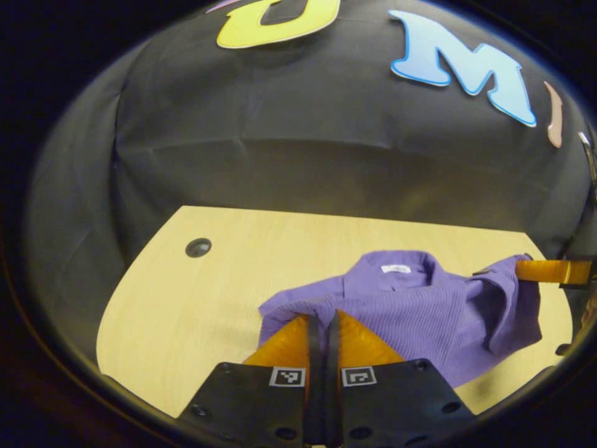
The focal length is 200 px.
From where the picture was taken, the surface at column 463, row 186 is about 34.7 cm away.
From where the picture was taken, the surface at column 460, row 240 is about 37.2 cm away.
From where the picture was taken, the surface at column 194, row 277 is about 30.5 cm away.
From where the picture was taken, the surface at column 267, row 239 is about 39.1 cm away.
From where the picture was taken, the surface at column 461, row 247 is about 35.2 cm away.
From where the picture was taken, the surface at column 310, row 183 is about 42.9 cm away.
